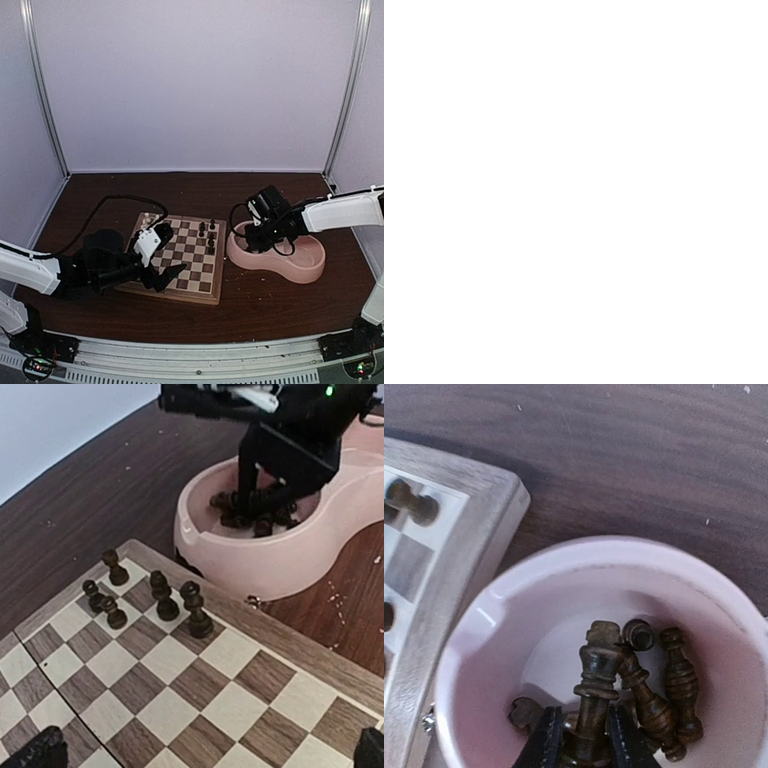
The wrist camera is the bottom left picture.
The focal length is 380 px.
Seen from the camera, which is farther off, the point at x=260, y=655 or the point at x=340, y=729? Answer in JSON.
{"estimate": "point at x=260, y=655"}
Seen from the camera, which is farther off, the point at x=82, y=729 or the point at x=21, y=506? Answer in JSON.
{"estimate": "point at x=21, y=506"}
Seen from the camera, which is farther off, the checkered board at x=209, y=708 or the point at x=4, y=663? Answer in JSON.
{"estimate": "point at x=4, y=663"}
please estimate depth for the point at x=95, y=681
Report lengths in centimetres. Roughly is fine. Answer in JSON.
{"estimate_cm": 26}
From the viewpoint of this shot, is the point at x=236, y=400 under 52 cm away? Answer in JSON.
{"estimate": true}
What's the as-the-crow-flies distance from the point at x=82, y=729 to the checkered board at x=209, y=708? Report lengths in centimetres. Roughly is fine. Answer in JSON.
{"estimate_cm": 9}
